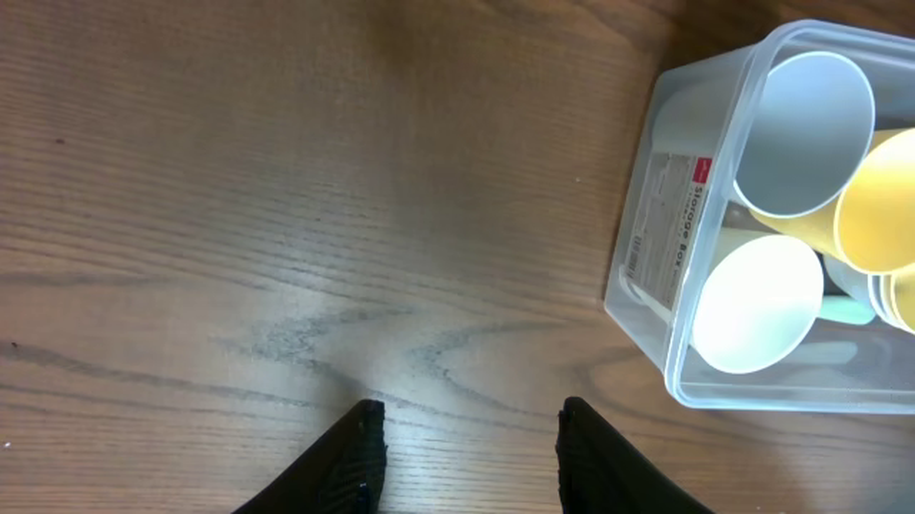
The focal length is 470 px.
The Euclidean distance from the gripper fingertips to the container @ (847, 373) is 44.4 cm.
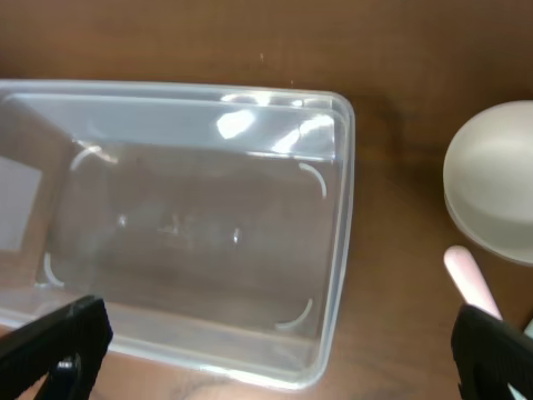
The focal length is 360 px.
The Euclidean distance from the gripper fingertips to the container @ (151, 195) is 29.4 cm.
